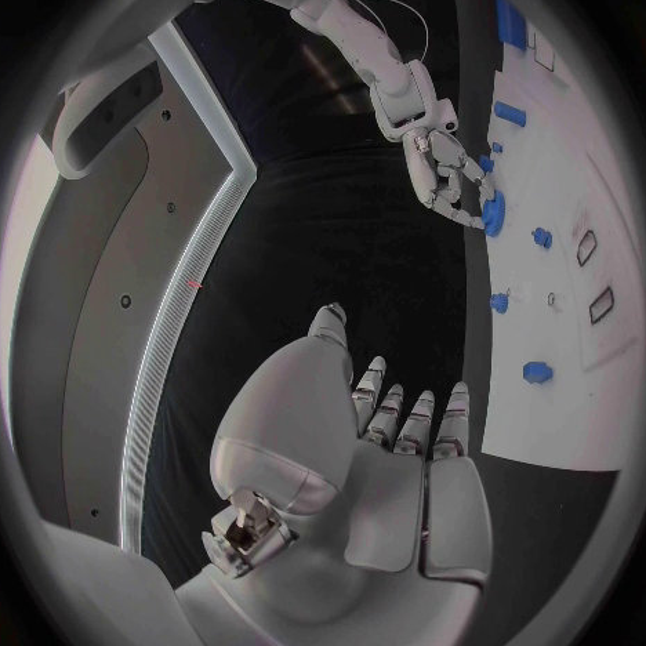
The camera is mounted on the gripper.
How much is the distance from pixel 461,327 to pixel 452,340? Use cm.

around 5.4 cm

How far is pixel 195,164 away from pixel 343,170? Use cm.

around 108.3 cm

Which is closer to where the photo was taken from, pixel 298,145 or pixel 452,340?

pixel 452,340

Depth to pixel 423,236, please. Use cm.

around 69.3 cm

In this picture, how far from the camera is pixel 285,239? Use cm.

around 97.8 cm

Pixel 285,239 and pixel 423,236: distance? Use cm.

around 69.6 cm

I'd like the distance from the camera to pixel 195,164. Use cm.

around 100.5 cm

